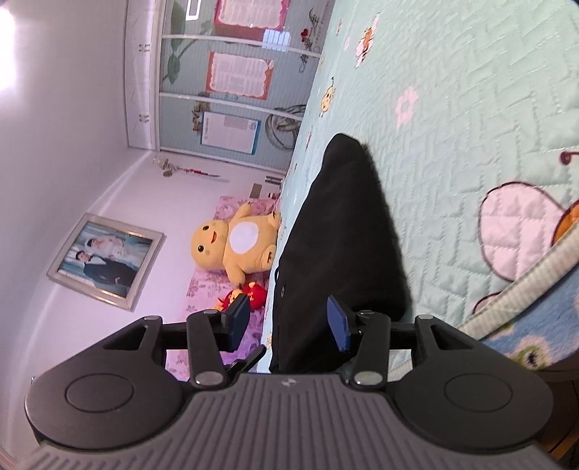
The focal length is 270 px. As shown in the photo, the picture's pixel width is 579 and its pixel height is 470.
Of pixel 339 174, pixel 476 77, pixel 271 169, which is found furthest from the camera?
pixel 271 169

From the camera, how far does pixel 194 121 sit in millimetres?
2552

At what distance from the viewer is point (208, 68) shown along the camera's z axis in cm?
213.1

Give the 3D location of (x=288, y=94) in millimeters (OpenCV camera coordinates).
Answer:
(-40, -1385, 2334)

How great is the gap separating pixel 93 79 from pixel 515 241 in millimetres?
2790

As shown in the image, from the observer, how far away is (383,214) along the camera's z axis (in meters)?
0.24

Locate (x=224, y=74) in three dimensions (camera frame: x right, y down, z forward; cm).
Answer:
(-65.5, -157.1, 218.9)

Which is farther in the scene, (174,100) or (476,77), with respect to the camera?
(174,100)

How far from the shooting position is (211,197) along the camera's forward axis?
2.49m

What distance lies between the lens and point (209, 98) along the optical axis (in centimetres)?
236.9

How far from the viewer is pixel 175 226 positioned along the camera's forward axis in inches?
85.02

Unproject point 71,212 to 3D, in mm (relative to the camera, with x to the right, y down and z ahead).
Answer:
(-1976, -228, 1798)

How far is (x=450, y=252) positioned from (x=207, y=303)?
165.9cm

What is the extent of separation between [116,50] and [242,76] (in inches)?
54.14

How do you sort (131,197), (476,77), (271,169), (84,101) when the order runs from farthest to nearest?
(271,169) → (131,197) → (84,101) → (476,77)

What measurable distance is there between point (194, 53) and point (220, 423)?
110.75 inches

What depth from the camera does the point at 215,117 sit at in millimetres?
2522

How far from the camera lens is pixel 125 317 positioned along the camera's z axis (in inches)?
60.61

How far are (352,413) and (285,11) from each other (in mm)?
2606

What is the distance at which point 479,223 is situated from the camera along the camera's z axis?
0.407 ft

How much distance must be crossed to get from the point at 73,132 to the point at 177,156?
4.325ft

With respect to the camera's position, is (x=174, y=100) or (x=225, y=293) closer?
(x=225, y=293)

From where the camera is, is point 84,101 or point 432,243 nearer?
point 432,243
